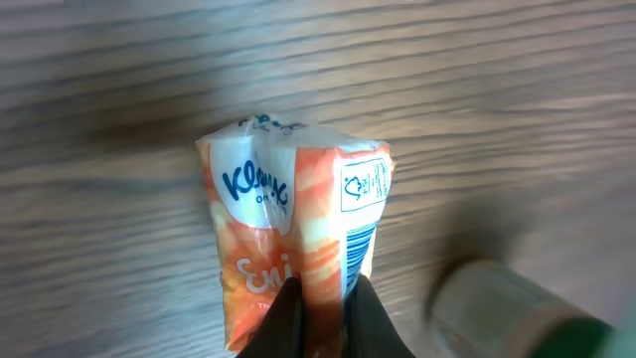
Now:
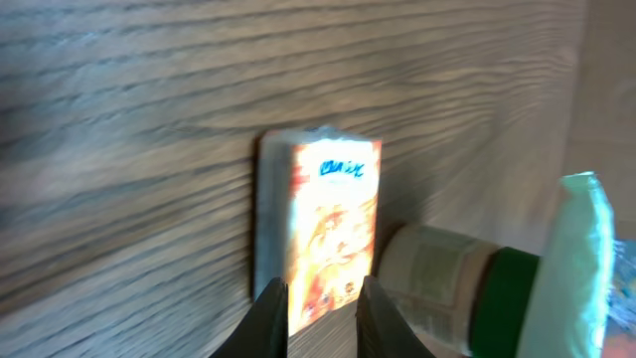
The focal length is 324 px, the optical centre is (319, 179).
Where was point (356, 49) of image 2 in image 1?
[434, 76]
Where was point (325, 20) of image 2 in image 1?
[399, 51]
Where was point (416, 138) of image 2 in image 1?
[509, 171]
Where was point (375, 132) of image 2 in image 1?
[446, 160]
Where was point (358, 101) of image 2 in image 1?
[431, 128]
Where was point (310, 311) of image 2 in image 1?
moved
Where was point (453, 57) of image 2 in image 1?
[585, 81]
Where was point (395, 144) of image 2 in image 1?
[474, 174]
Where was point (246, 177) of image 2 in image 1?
moved
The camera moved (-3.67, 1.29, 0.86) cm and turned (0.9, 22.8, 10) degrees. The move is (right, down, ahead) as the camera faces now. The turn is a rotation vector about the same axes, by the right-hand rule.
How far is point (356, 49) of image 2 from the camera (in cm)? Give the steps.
In image 1: (434, 76)
Lens distortion: small
Without the rotation = (434, 76) rotated by (-0.9, -22.8, -10) degrees = (283, 80)
Parallax in x = 283 - 356 = -73 px
Pixels from centre = 283 - 319 = -36 px
Depth = (focal length * move right - pixels from centre * move ahead) / parallax = (324 * (-3.67) - (-36) * 0.86) / (-73) = (-1189.08 - (-30.96)) / (-73) = -1158.12 / (-73) = 15.9 cm
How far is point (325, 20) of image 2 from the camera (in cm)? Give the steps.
In image 1: (399, 51)
Lens distortion: small
Without the rotation = (399, 51) rotated by (-0.9, -22.8, -10) degrees = (246, 57)
Parallax in x = 246 - 325 = -79 px
Pixels from centre = 246 - 319 = -73 px
Depth = (focal length * move right - pixels from centre * move ahead) / parallax = (324 * (-3.67) - (-73) * 0.86) / (-79) = (-1189.08 - (-62.78)) / (-79) = -1126.3 / (-79) = 14.3 cm
